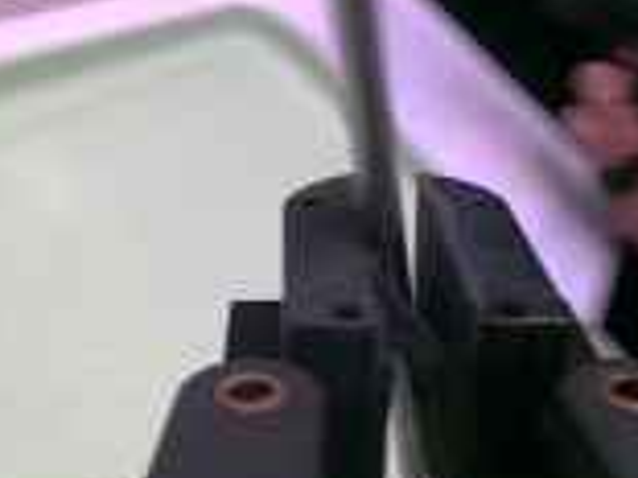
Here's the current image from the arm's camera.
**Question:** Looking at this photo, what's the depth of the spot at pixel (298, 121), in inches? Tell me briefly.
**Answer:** Along the camera's viewing axis, the spot at pixel (298, 121) is 13.8 inches out.

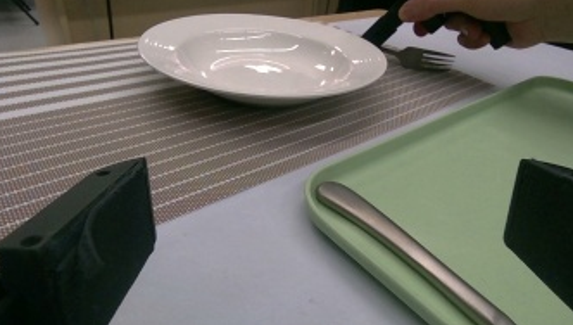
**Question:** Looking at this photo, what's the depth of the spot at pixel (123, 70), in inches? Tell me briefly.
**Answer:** Along the camera's viewing axis, the spot at pixel (123, 70) is 13.7 inches out.

